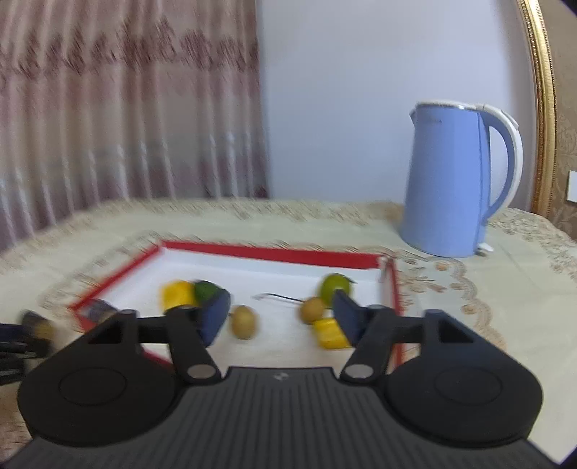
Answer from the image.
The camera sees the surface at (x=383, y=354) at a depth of 6.2 cm.
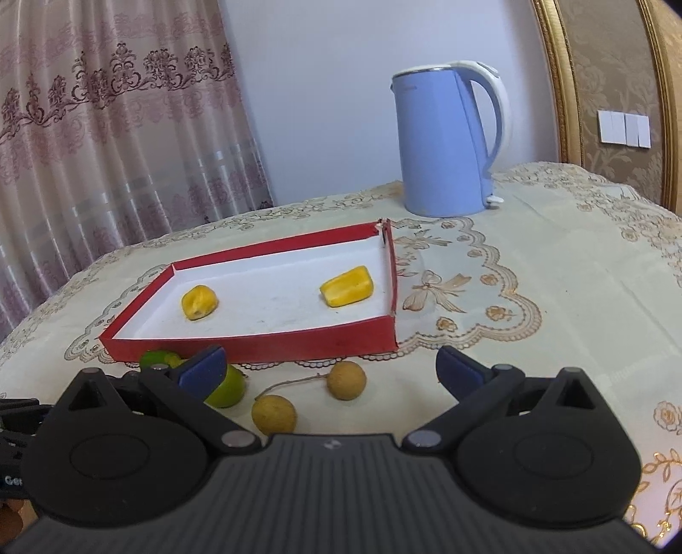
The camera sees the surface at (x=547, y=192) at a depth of 45.8 cm.
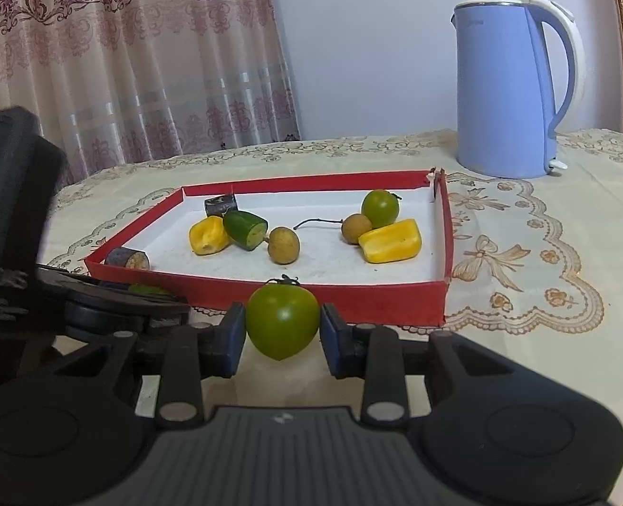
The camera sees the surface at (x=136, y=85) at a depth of 98.0 cm.
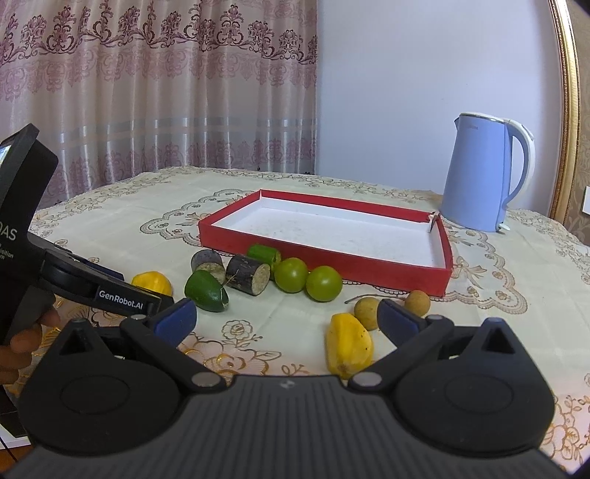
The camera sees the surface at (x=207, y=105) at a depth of 111.3 cm.
